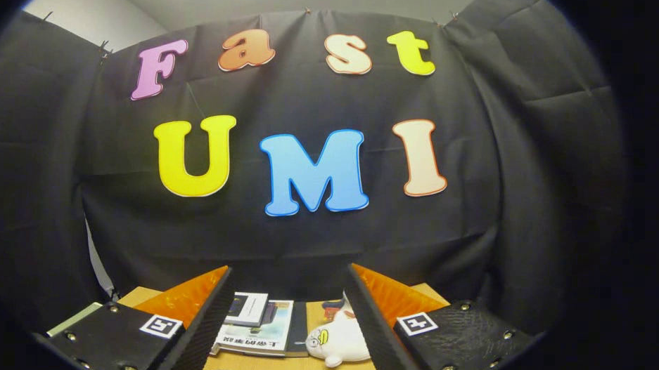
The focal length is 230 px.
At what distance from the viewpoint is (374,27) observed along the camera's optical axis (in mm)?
817

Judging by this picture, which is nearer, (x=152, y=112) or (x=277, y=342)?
(x=277, y=342)

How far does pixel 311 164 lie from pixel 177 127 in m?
0.536

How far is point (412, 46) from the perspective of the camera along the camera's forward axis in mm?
825

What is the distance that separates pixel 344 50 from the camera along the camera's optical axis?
79.4 centimetres

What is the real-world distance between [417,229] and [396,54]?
0.809m

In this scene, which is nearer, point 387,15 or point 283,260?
point 283,260

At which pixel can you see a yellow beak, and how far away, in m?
(323, 337), 0.403 m

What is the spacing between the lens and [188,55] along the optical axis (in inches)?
28.31

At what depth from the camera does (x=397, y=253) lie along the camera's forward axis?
75.7cm

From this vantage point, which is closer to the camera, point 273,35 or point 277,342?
point 277,342

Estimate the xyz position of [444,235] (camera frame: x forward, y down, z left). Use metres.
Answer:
(0.770, 0.214, -0.433)

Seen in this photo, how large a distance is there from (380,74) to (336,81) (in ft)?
0.604

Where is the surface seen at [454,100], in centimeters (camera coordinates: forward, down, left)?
(80.4, -38.9, -53.8)

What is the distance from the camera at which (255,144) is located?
0.735 m

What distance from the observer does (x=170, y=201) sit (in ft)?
2.269

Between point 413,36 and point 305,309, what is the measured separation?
4.396 feet

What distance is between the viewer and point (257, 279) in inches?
28.29
